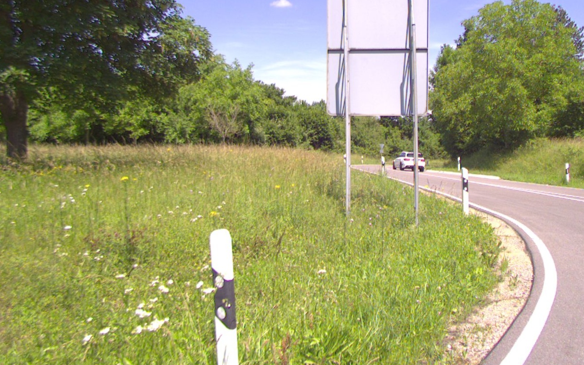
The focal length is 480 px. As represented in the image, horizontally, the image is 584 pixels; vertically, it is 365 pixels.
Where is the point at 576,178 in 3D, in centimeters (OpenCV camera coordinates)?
(1443, -16, 2294)

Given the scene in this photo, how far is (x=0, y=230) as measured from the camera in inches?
256

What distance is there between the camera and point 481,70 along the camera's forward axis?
33.4 meters

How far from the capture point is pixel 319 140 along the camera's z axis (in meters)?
61.4

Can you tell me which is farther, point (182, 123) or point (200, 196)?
point (182, 123)

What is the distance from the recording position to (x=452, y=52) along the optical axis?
47.6 m

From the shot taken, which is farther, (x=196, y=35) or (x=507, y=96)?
(x=507, y=96)

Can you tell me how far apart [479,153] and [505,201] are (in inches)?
1198

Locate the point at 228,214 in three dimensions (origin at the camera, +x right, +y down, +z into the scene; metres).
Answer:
(-0.87, 0.42, 6.85)

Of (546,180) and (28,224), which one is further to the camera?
(546,180)

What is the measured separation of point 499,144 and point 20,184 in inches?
1339

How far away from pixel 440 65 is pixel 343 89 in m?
43.4

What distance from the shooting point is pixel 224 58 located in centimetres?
4810

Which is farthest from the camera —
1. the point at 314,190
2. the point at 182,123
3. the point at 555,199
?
the point at 182,123

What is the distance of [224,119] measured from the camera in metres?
43.5

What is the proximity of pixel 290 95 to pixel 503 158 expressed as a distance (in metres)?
39.5

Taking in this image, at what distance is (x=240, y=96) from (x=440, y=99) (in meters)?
18.3

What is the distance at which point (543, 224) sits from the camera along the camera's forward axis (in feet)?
28.0

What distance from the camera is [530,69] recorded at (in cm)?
3031

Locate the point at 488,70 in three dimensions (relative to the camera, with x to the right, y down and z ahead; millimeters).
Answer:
(14758, -8038, 34145)

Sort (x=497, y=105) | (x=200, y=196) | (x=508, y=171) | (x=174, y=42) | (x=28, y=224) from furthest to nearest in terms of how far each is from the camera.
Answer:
1. (x=497, y=105)
2. (x=508, y=171)
3. (x=174, y=42)
4. (x=200, y=196)
5. (x=28, y=224)

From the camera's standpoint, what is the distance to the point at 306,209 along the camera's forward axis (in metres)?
8.63

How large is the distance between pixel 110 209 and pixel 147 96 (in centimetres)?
1120
